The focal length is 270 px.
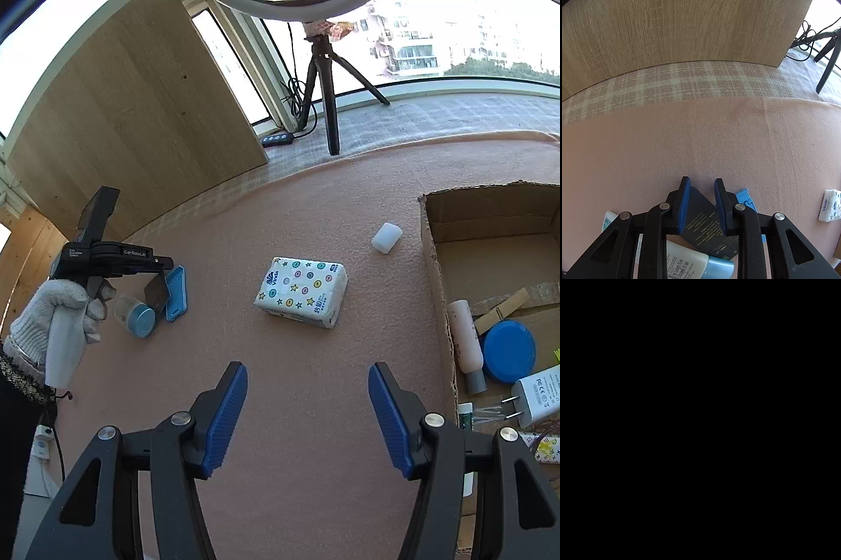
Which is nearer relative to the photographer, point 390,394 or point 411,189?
point 390,394

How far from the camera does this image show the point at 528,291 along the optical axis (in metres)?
0.153

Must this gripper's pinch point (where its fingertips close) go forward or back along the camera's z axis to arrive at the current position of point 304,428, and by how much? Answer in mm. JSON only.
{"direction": "forward", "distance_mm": 67}

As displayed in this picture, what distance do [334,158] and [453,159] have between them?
6.58 inches

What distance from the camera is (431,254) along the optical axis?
0.154 meters

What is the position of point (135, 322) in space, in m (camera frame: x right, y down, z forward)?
(-0.189, 0.051, 0.307)

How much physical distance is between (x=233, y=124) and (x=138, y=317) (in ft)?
1.035

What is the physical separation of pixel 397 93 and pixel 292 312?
46.6 cm

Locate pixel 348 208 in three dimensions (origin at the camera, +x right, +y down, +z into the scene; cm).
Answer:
(7.6, -8.2, 28.9)

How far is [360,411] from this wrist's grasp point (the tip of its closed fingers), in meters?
0.092

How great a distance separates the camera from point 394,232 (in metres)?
0.236

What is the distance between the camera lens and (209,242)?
0.369 meters

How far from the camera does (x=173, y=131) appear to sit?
367 mm

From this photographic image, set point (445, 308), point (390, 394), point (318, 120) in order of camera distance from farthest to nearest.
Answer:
point (318, 120), point (445, 308), point (390, 394)

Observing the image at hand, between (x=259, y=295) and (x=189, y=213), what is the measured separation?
28.1 cm

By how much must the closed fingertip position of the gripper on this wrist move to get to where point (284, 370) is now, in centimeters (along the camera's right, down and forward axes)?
(-1.1, 3.4, 10.1)

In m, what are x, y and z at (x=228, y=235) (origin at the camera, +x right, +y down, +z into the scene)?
(-0.071, -0.061, 0.356)

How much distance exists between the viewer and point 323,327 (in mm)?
231

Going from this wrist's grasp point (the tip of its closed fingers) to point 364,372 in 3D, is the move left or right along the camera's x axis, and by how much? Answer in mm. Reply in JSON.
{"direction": "right", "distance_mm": 53}

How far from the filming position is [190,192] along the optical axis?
461mm

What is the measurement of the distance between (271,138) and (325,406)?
0.440m

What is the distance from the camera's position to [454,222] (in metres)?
0.194

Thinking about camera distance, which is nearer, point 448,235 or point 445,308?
point 445,308

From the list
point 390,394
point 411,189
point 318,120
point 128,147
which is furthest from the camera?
point 318,120

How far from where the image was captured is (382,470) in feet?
0.488

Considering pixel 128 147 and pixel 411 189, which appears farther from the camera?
pixel 128 147

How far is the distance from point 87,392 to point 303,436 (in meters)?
0.406
